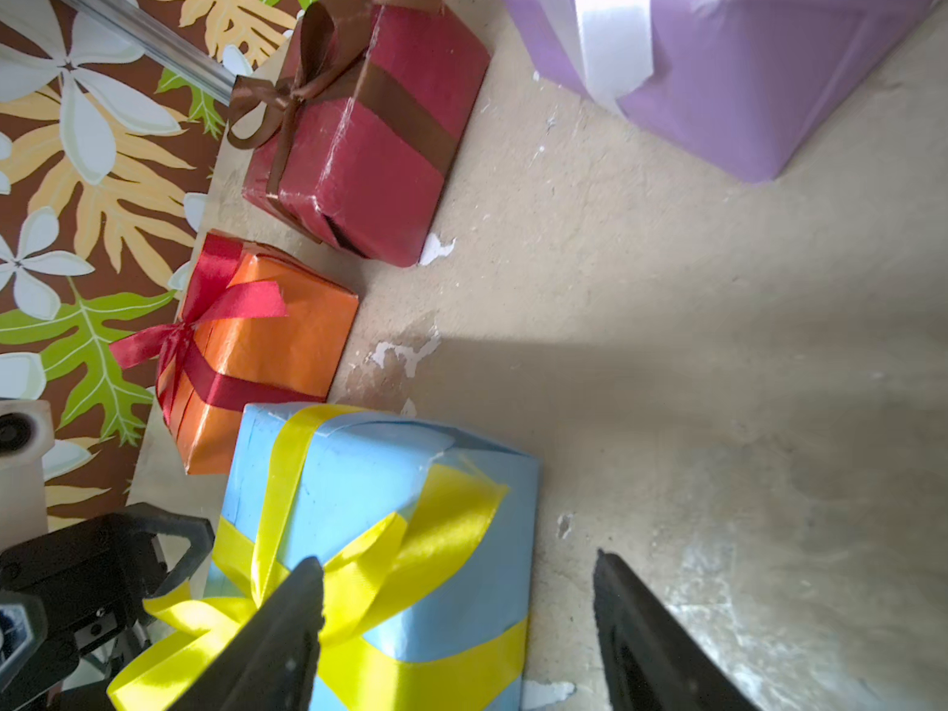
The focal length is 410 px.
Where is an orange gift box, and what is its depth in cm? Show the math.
Pixel: (254, 344)
Edges: (169, 428), (308, 268)
Apparent size = √((308 - 169)² + (428 - 268)²) = 212 px
Real size ≈ 14.0 cm
Depth = focal length · real size / apparent size = 410 · 14.0 / 212 = 27.1 cm
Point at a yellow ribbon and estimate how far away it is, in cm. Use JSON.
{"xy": [404, 557], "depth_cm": 12.1}
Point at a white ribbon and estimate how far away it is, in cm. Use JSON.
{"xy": [598, 16], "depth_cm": 11.7}
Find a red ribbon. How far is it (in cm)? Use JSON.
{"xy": [213, 302], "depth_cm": 26.6}
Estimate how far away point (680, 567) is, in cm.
14.2
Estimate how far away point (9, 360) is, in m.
0.548
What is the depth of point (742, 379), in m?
0.142
